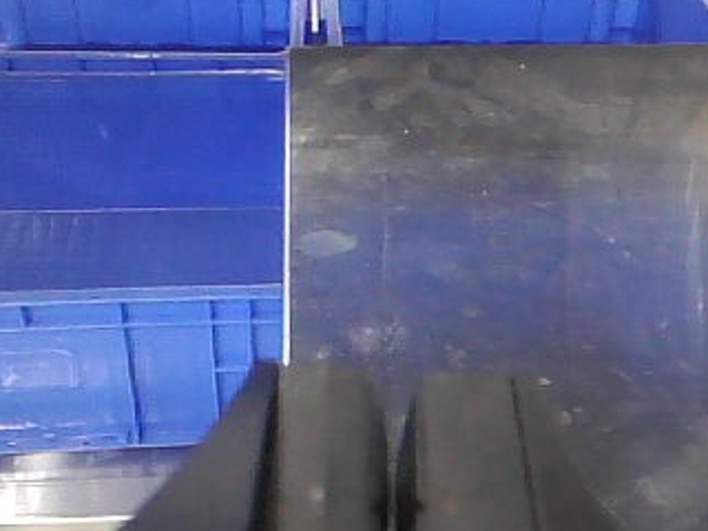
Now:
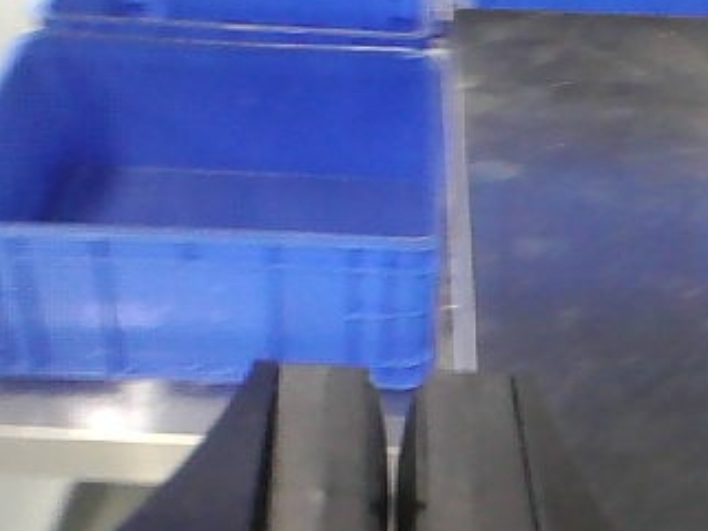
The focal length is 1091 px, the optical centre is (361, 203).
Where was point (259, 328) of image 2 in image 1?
[119, 388]
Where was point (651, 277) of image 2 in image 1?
[508, 361]
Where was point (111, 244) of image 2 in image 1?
out of view
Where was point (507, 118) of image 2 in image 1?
[350, 174]
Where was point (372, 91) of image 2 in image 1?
[236, 118]
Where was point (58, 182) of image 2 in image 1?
out of view
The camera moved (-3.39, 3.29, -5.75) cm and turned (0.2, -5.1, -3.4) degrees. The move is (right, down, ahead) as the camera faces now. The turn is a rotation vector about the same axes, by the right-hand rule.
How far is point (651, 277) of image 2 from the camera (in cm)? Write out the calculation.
Match in image 1: (508, 361)
Lens distortion: small
Corrected for the turn = (508, 361) rotated by (-0.2, 5.1, 3.4) degrees = (598, 379)
Disparity in y = 379 - 277 = 102 px
Pixels from centre = 379 - 203 = 176 px
Depth = (focal length * move down - pixels from centre * move ahead) / disparity = (1091 * 3.29 - 176 * (-5.75)) / 102 = (3589.39 - (-1012)) / 102 = 4601.39 / 102 = 45.1 cm
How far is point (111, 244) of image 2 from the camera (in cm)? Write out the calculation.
Match in image 1: out of view, so can't triangulate
Estimated depth ~ 83.2 cm
